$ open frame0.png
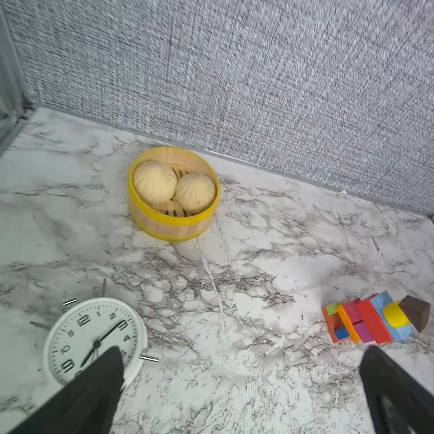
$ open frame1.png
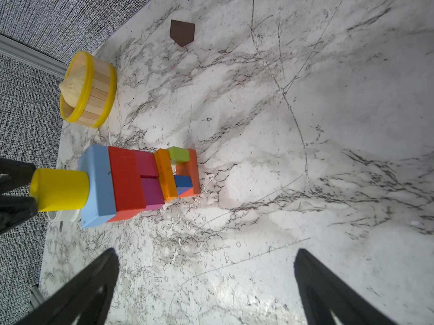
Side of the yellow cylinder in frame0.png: right.
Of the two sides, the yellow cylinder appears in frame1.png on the left.
